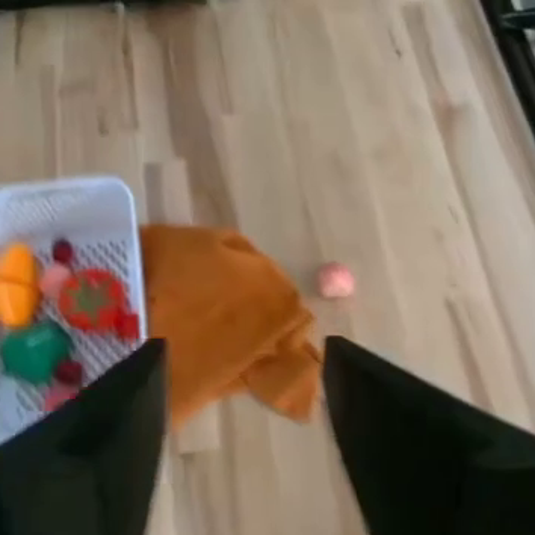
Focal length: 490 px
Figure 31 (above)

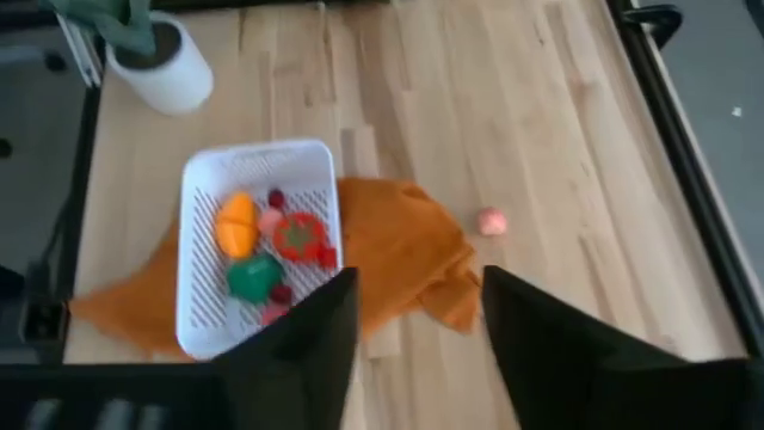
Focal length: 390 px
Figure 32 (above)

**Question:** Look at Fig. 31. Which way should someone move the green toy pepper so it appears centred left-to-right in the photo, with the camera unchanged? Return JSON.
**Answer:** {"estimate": "right"}

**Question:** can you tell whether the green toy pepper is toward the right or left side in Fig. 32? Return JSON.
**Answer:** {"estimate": "left"}

